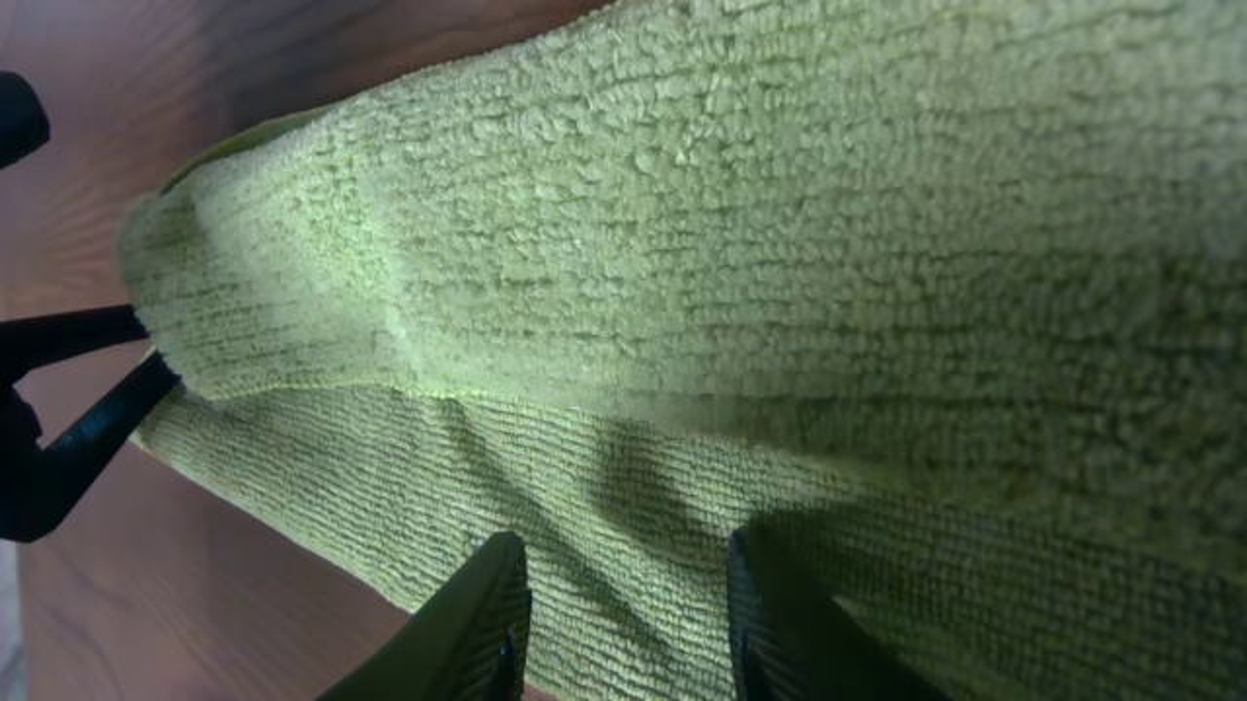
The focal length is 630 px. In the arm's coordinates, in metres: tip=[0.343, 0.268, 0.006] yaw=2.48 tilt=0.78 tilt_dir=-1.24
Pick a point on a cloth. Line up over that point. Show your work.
Cloth: at (725, 261)
Spot straight below the gripper: (648, 564)
Gap right in the image ≈ 0.020 m
Gap up in the image ≈ 0.046 m
Image right, in the arm's axes = (cos(yaw), sin(yaw)) = (cos(2.48), sin(2.48)) = (-0.789, 0.614)
Image up, in the arm's axes = (-sin(yaw), cos(yaw)) = (-0.614, -0.789)
Move = gap right · image right + gap up · image up = 0.020 · (-0.789, 0.614) + 0.046 · (-0.614, -0.789) = (-0.044, -0.024) m
Goal = tip + move = (0.343, 0.268) + (-0.044, -0.024) = (0.299, 0.244) m
Distance to move = √((-0.044)² + (-0.024)²) = 0.050 m
Lined up already (within 0.02 m)? 0.050 ≥ 0.02, so no
